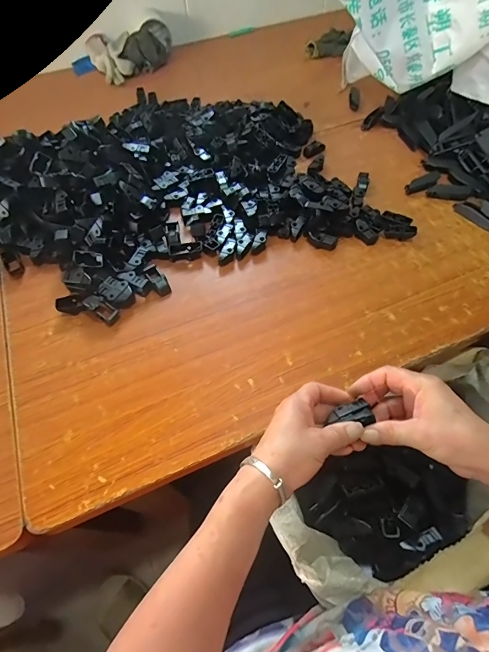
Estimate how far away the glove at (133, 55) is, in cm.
85.1
